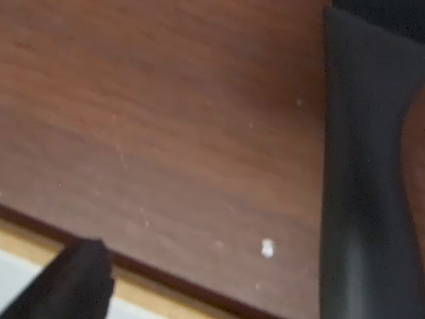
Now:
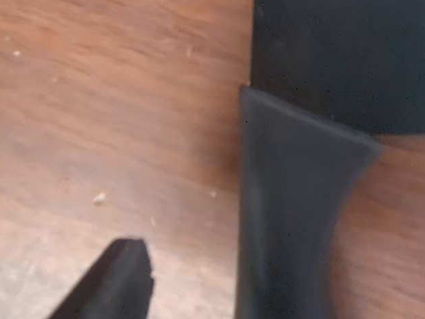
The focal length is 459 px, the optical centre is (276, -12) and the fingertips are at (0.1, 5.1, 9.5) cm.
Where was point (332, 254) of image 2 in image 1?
[402, 152]
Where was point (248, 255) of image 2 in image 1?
[333, 150]
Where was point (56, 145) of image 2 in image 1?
[172, 62]
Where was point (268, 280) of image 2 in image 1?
[351, 172]
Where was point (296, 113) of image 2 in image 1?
[371, 28]
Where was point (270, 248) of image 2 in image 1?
[351, 145]
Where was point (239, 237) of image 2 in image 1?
[325, 136]
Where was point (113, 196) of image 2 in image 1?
[219, 103]
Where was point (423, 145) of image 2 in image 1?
out of view
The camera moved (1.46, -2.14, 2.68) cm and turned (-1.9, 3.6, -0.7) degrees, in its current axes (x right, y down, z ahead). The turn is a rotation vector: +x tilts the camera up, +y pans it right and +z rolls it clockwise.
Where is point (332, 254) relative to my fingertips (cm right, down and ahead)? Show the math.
Match in image 1: (402, 152)
Lens distortion: small
Without the rotation = (402, 152) rotated by (1.9, -3.6, 0.7) degrees = (368, 134)
Shift in y = 134 - 254 = -120 px
Pixels from centre = 134 - (-12) = 146 px
Depth = (focal length * move down - pixels from centre * move ahead) / shift = (459 * (-2.14) - 146 * 2.68) / (-120) = (-982.26 - 391.28) / (-120) = -1373.54 / (-120) = 11.4 cm
Right of the camera ≈ 1.4 cm
Down from the camera ≈ 6.2 cm
Offset = (right, down, depth) - fingertips = (1.4, 6.2, 11.4) - (0.1, 5.1, 9.5) = (1.3, 1.1, 1.9) cm
Between the fingers? no
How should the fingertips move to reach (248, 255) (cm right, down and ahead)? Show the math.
Match in image 1: (333, 150)
Lens distortion: small
Without the rotation = (333, 150) rotated by (1.9, -3.6, 0.7) degrees = (302, 133)
Shift in y = 133 - 255 = -122 px
Pixels from centre = 133 - (-12) = 145 px
Depth = (focal length * move down - pixels from centre * move ahead) / shift = (459 * (-2.14) - 145 * 2.68) / (-122) = (-982.26 - 388.6) / (-122) = -1370.86 / (-122) = 11.2 cm
Right of the camera ≈ -0.7 cm
Down from the camera ≈ 6.1 cm
Offset = (right, down, depth) - fingertips = (-0.7, 6.1, 11.2) - (0.1, 5.1, 9.5) = (-0.8, 1.0, 1.7) cm
Between the fingers? maybe
